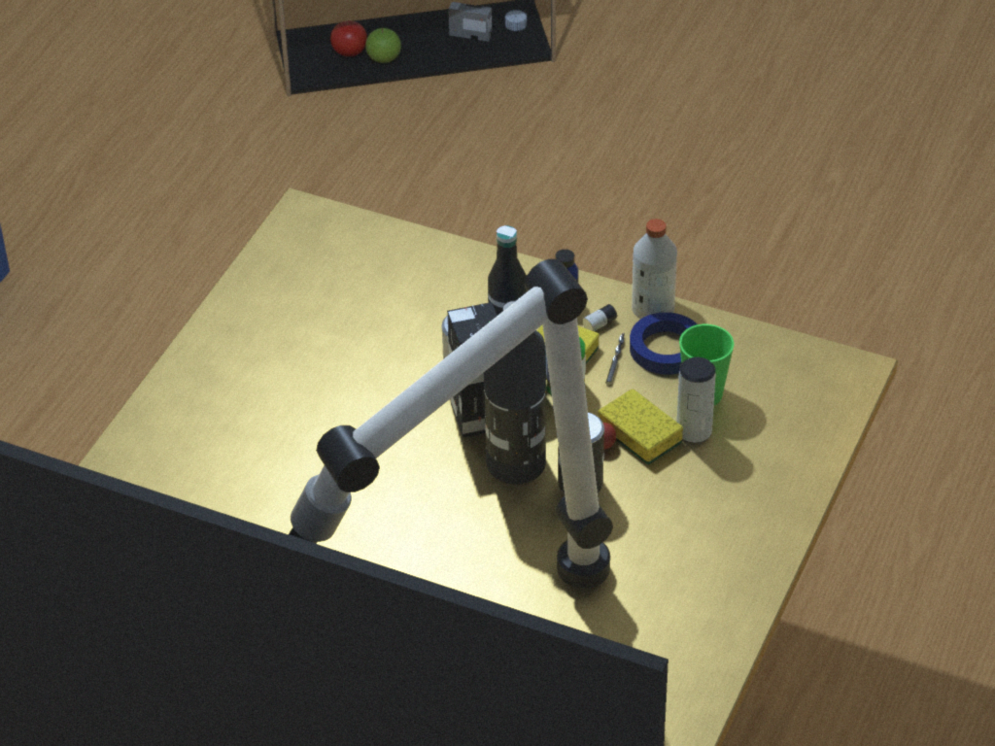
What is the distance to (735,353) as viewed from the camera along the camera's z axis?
13.001 ft

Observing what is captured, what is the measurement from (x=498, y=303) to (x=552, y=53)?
1.685 meters

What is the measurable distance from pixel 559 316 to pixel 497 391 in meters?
0.436

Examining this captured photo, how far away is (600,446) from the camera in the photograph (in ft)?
12.094

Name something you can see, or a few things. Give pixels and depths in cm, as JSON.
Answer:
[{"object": "bottle", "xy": [517, 412], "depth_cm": 366.8}]

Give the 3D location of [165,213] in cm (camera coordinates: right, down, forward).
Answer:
(-66.4, -32.0, 515.0)

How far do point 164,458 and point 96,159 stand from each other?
1592 millimetres

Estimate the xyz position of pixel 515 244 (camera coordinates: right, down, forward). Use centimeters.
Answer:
(2.7, -19.1, 382.8)

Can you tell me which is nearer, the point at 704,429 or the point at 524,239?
the point at 704,429

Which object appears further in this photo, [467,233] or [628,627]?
[467,233]

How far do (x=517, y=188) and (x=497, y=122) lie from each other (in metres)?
0.215

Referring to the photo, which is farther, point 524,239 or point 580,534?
point 524,239

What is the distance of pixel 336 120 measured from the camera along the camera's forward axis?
5.350 m

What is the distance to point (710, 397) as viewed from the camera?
376.9cm

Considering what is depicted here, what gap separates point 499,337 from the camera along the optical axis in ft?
10.497

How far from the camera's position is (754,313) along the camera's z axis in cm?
491.6

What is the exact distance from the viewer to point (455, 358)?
10.459 feet

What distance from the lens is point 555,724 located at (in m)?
3.087
